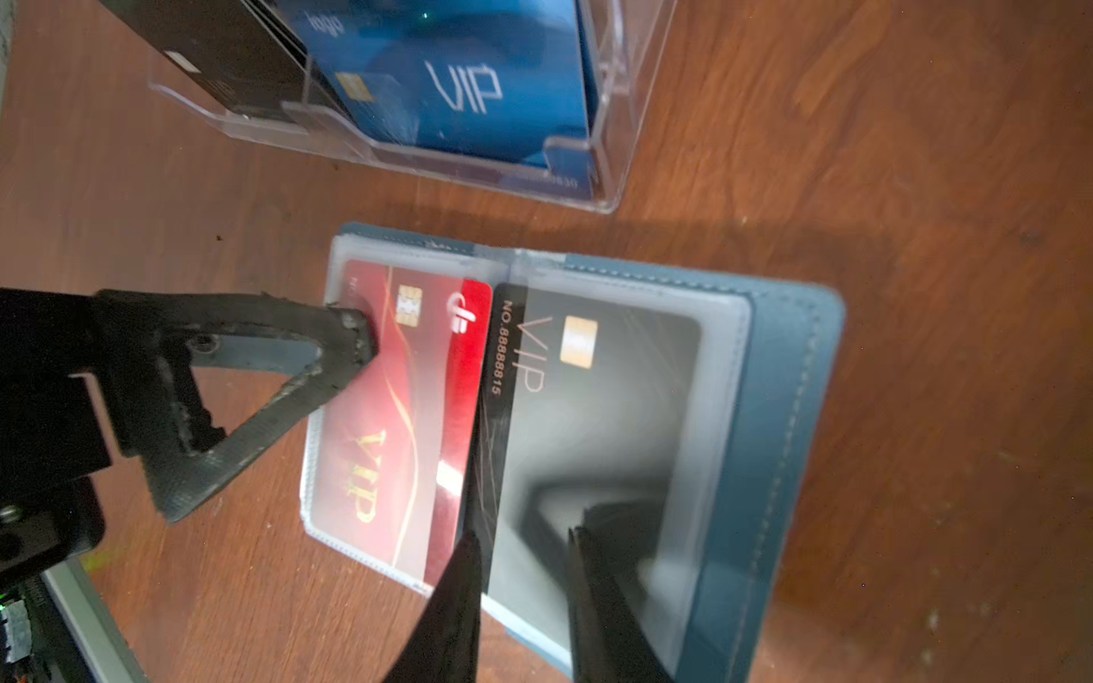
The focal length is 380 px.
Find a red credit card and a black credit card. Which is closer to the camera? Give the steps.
Red credit card: at (400, 420), depth ≈ 11.6 cm
Black credit card: at (590, 366), depth ≈ 9.3 cm
Compare the depths: 9.3 < 11.6
Closer to the camera: black credit card
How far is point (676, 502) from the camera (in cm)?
8.4
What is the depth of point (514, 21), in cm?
7.8
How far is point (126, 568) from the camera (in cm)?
23.3
